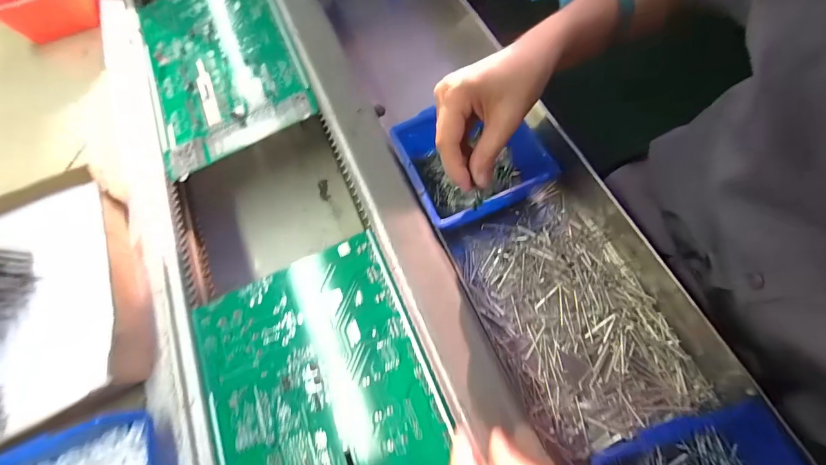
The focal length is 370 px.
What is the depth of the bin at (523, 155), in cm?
37.2
